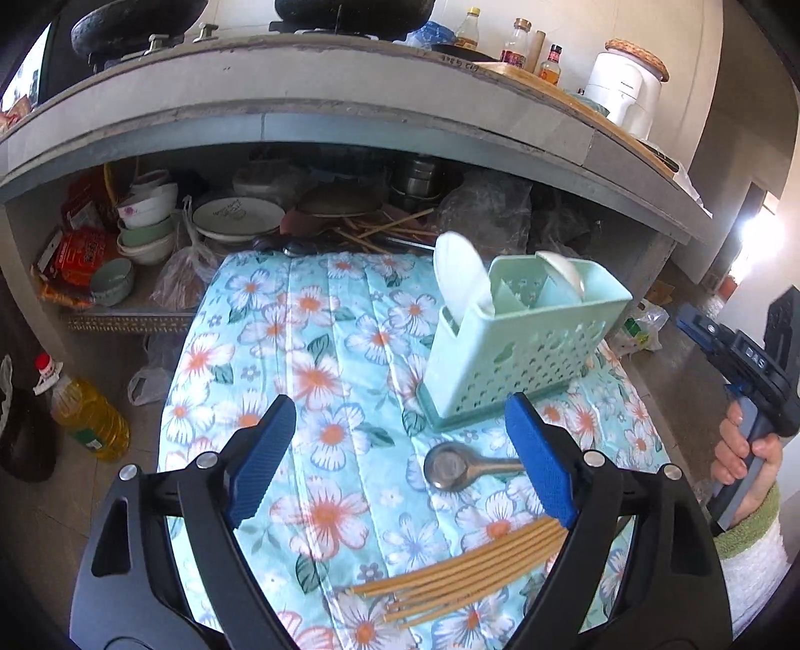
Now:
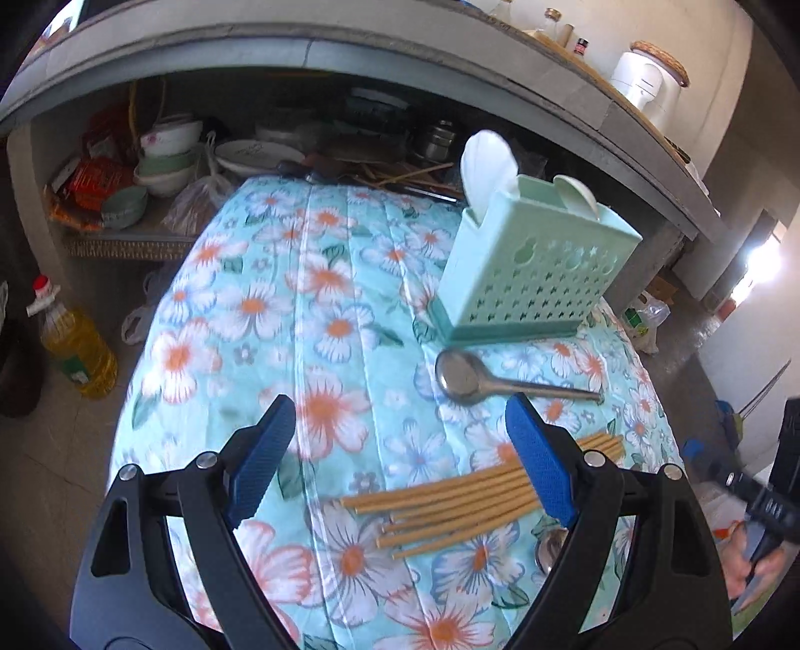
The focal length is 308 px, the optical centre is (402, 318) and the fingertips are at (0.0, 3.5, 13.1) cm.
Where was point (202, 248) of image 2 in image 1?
[192, 353]
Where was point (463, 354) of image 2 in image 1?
[451, 446]
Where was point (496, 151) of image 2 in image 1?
[467, 259]
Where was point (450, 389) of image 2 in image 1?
[439, 483]
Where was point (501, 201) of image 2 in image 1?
[475, 318]
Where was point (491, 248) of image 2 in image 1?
[469, 360]
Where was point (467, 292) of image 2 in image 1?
[450, 391]
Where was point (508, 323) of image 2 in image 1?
[495, 402]
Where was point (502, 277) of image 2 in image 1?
[484, 376]
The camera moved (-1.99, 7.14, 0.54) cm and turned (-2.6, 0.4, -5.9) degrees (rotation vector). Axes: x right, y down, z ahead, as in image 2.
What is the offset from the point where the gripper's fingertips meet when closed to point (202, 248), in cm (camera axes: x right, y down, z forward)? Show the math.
In image 1: (192, 353)
Lens distortion: too large to triangulate
Depth by eye: about 25.2 cm
Right of the camera: about -19.8 cm
Down from the camera: about -6.9 cm
From the fingertips = (right, down, depth) - fingertips = (-19.8, -6.9, 25.2) - (0.0, 3.5, 13.1) = (-19.8, -10.4, 12.1) cm
Would the fingertips close on that exact spot? no
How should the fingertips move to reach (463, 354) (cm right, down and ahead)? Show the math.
In image 1: (451, 446)
Lens distortion: too large to triangulate
Depth by eye: about 23.4 cm
Right of the camera: about 4.8 cm
Down from the camera: about 2.8 cm
From the fingertips = (right, down, depth) - fingertips = (4.8, 2.8, 23.4) - (0.0, 3.5, 13.1) = (4.8, -0.7, 10.3) cm
Would the fingertips close on that exact spot? no
